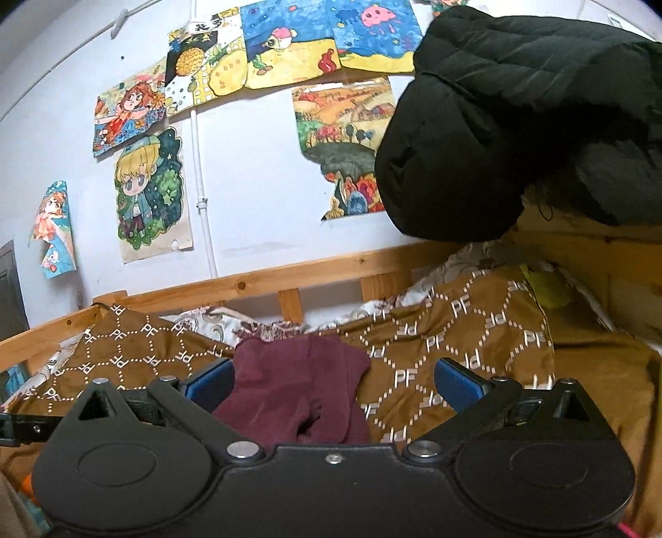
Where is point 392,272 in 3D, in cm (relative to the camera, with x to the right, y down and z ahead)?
(13.1, -2.8, 69.4)

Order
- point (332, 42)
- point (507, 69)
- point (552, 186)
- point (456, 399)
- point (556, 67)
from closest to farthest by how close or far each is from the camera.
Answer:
1. point (456, 399)
2. point (556, 67)
3. point (507, 69)
4. point (552, 186)
5. point (332, 42)

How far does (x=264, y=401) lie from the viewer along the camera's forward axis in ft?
1.20

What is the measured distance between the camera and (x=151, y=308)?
715 millimetres

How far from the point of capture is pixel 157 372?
49.8cm

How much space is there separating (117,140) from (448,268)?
0.99 metres

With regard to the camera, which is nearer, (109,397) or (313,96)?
(109,397)

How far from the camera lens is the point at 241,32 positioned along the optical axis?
25.26 inches

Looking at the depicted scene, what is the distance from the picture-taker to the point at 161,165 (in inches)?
28.50

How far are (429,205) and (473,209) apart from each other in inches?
2.65

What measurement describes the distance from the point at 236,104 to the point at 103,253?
60.3 cm

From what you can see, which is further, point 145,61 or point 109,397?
point 145,61

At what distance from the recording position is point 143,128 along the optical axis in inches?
27.39

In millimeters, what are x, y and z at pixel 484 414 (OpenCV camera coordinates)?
(39, 34, 68)

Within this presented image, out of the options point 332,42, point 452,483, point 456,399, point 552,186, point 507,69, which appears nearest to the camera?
point 452,483

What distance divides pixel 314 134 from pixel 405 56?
35.3 centimetres

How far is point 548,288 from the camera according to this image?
0.41 meters

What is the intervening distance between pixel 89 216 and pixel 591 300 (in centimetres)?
127.5

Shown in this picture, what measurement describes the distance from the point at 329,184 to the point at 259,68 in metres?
0.39

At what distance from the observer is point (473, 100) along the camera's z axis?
1.154ft

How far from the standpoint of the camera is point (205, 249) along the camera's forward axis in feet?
2.50

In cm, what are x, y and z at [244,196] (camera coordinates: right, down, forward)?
(-23.0, -22.5, 74.1)

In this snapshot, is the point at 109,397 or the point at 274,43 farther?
the point at 274,43
